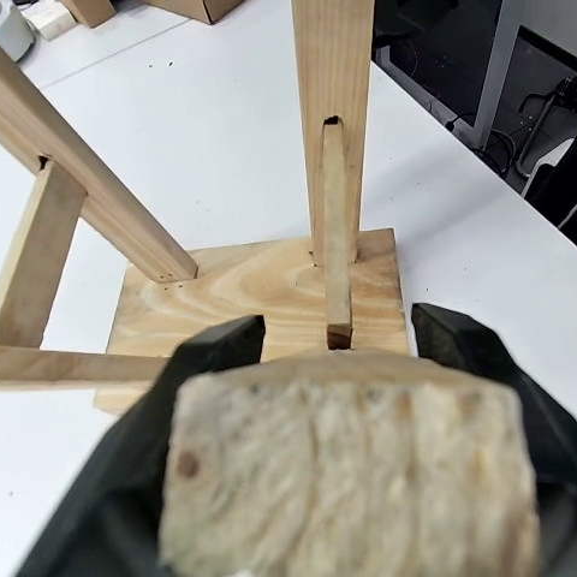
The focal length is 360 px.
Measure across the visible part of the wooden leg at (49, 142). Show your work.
True size ≈ 2.9 cm
Opposite edges: (25, 165), (69, 125)
Size in the image = √((69 − 25)² + (165 − 125)²) = 59 px
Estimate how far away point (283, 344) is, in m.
0.222
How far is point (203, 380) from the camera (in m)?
0.058
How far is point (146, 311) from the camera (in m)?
0.282
